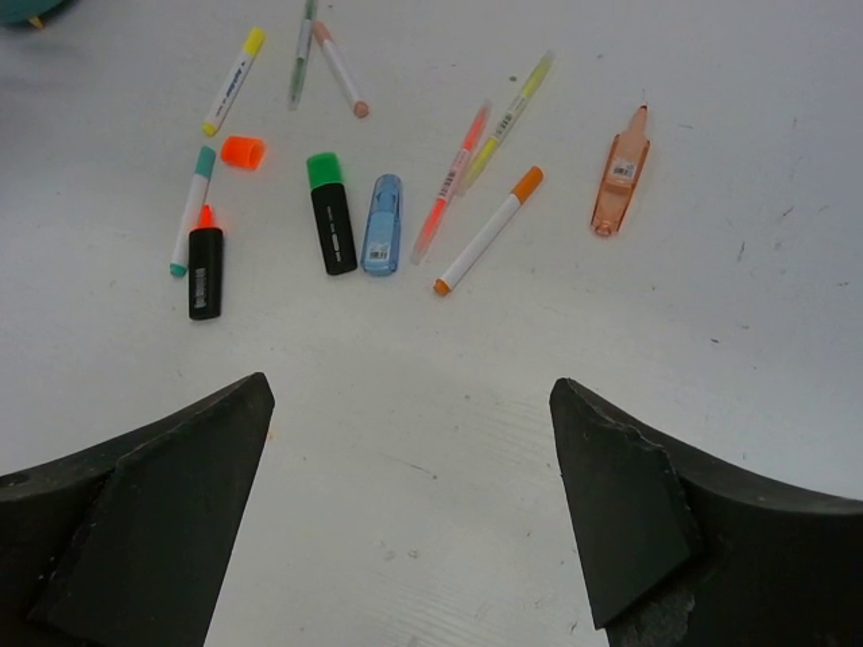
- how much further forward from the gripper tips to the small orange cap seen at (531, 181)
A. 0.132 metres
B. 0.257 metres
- B. 0.257 metres
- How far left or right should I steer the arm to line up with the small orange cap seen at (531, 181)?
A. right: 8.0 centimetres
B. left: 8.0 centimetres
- A. right: 8.0 centimetres
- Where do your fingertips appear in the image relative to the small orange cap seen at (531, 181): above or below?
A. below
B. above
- A. below
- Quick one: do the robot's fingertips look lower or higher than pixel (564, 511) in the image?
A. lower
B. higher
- B. higher
